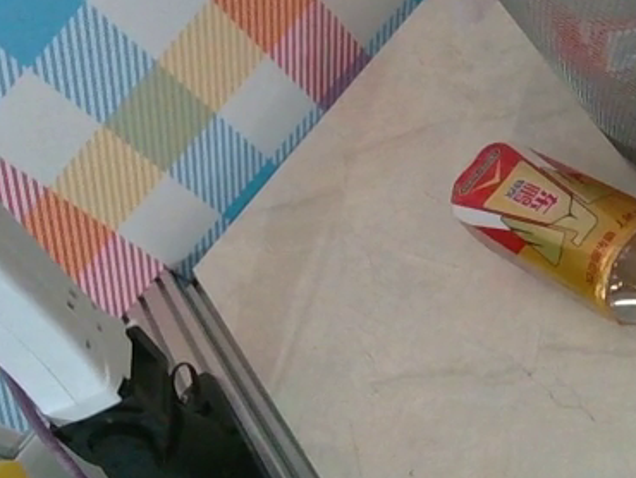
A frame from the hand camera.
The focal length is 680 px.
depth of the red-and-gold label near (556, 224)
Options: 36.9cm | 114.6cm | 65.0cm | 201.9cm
36.9cm
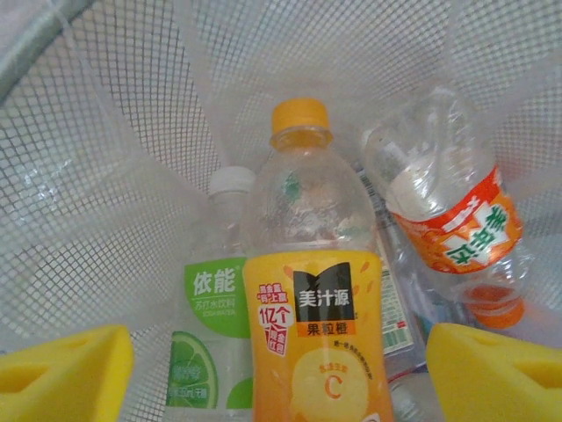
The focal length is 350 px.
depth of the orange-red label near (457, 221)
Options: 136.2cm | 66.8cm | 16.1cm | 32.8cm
16.1cm
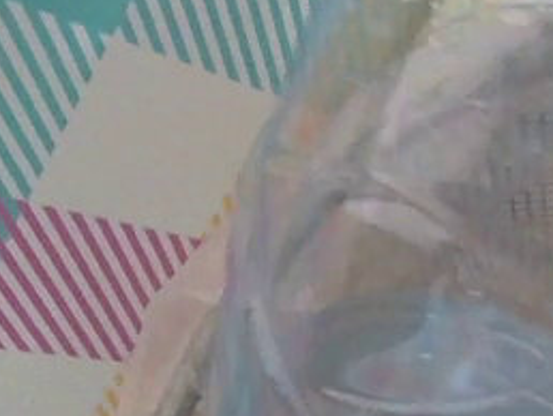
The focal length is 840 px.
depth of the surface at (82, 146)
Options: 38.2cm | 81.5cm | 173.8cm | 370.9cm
38.2cm
